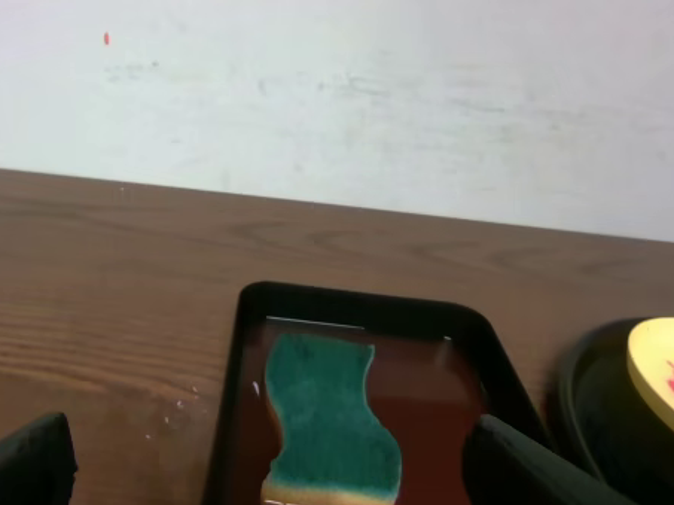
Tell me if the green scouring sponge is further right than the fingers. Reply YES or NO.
YES
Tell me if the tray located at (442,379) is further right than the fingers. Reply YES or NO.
YES
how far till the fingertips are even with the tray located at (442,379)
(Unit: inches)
8
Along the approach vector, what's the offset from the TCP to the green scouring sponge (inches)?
4
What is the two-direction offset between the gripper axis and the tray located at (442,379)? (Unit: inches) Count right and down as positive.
5, 6
